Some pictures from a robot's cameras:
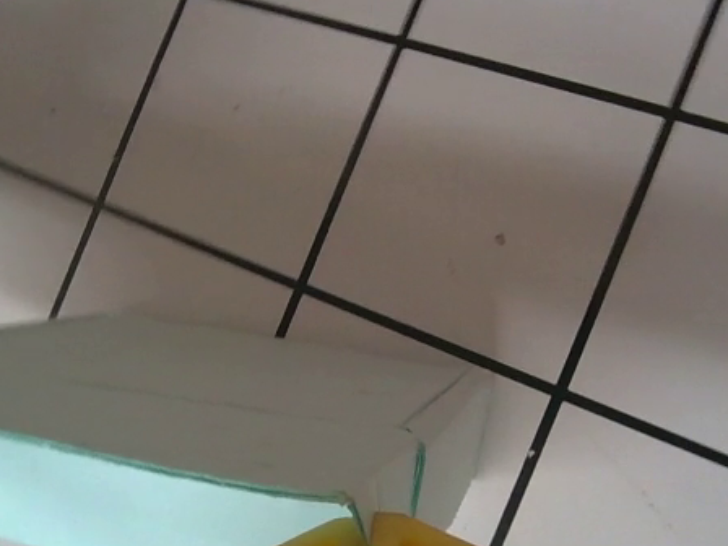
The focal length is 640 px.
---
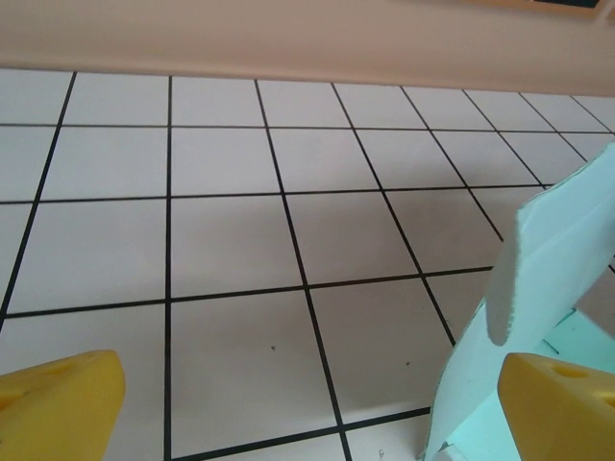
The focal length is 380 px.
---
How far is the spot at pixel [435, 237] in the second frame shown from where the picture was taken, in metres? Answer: ~0.346 m
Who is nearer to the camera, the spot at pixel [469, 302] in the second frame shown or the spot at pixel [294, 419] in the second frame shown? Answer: The spot at pixel [294, 419] in the second frame shown
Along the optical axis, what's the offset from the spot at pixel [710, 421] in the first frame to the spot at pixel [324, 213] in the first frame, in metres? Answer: ~0.046 m
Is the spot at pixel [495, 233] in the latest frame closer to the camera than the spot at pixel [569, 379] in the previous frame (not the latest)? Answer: No
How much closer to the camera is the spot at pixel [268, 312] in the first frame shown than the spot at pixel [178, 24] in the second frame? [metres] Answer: 0.192 m
